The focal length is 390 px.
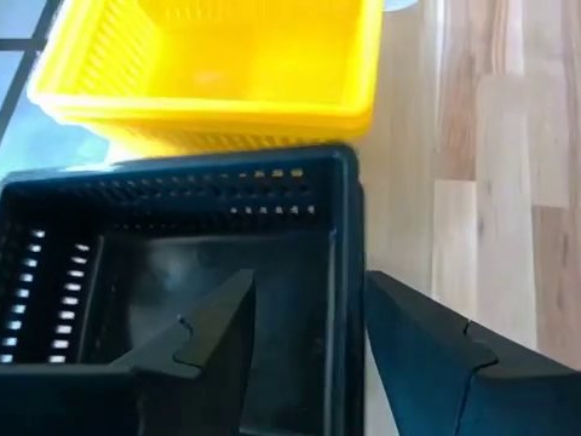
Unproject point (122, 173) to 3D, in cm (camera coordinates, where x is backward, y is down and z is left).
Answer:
(-17.8, -2.0, 7.7)

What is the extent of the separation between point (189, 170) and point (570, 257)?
0.322 metres

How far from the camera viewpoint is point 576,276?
322mm

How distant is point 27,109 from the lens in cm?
169.1

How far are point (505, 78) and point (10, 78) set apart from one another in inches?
83.42

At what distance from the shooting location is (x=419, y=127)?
1.270 ft

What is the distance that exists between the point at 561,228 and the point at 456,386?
34.2 cm

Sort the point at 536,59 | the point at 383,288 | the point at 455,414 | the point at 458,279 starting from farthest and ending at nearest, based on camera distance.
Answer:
the point at 536,59
the point at 458,279
the point at 383,288
the point at 455,414

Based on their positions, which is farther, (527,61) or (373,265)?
(527,61)

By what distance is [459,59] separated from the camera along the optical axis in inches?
16.01

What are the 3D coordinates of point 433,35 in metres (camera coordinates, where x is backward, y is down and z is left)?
(-0.422, -0.195, -0.153)

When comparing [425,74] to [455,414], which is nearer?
[455,414]

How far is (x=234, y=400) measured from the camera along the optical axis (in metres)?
0.077

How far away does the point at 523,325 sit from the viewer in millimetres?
315

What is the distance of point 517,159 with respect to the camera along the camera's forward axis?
1.188 feet

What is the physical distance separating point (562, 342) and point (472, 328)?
0.306 m

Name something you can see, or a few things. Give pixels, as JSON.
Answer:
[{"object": "black basket", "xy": [170, 267]}]

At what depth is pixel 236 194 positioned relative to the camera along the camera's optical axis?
0.617 feet
